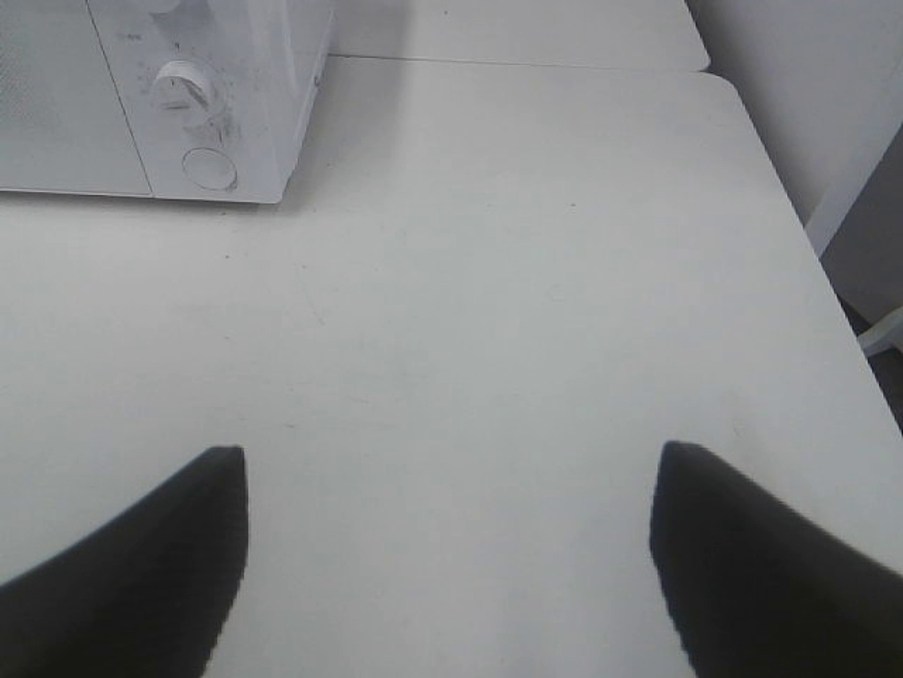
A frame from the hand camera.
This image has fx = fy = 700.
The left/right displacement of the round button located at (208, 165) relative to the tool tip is 0.16 meters left.
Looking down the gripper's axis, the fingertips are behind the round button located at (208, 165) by 0.40 meters.
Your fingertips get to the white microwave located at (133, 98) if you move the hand 0.20 meters left, 0.04 meters up and 0.38 meters forward.
